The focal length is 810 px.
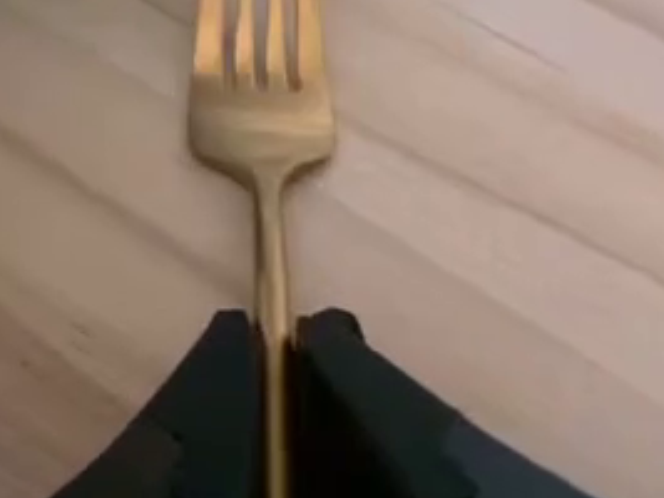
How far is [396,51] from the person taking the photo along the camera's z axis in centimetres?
14.7

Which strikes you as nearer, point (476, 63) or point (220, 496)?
point (220, 496)

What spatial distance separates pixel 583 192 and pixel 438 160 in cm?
2.4

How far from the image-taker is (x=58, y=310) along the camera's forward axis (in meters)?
0.111

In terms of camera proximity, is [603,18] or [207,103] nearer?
[207,103]

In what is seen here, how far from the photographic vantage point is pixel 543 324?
0.124 m

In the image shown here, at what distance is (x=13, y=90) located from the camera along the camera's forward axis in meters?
0.129

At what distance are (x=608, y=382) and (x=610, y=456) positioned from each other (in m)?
0.011

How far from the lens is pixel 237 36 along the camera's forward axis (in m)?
0.138

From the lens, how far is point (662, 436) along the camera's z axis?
119 mm

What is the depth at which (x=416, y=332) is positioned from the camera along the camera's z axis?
12.0 cm

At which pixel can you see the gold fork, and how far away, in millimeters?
(262, 78), 136 millimeters

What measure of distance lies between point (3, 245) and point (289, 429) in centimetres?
5.0

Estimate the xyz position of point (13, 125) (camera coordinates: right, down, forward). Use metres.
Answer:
(-0.052, -0.020, 0.126)

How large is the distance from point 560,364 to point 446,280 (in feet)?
0.064

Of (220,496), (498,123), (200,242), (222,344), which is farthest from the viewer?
(498,123)

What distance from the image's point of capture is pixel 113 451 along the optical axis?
6.6 centimetres

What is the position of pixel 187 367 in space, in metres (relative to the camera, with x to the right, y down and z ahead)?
(-0.016, 0.013, 0.087)
